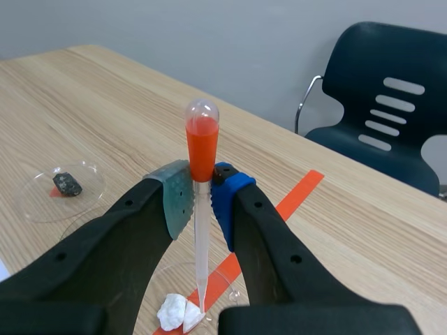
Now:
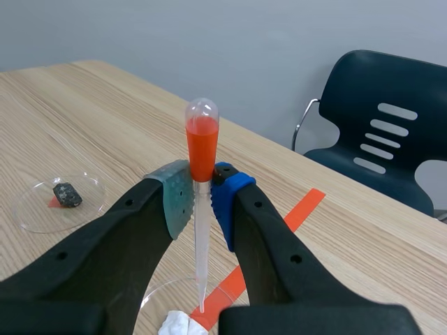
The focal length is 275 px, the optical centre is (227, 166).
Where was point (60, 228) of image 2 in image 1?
[61, 217]
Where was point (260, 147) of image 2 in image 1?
[259, 129]
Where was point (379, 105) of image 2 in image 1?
[385, 80]
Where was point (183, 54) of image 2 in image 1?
[181, 34]
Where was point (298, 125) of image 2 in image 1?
[301, 104]
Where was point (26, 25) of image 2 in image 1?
[20, 10]
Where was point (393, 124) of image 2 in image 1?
[399, 99]
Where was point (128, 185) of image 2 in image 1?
[127, 173]
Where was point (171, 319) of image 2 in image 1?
[169, 301]
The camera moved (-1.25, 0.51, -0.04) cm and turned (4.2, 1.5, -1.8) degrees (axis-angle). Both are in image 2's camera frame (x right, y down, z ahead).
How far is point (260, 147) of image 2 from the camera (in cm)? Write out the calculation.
In image 1: (259, 129)
Lens distortion: small
Corrected for the turn = (259, 129) rotated by (-4.2, -1.5, 1.8) degrees = (252, 150)
Disparity in x = 252 - 260 = -8 px, too small to triangulate
Estimated depth ≈ 43.8 cm
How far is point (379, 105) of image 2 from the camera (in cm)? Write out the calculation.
In image 1: (385, 80)
Lens distortion: small
Corrected for the turn = (385, 80) rotated by (-4.2, -1.5, 1.8) degrees = (375, 107)
Disparity in x = 375 - 379 = -4 px, too small to triangulate
Estimated depth ≈ 82.6 cm
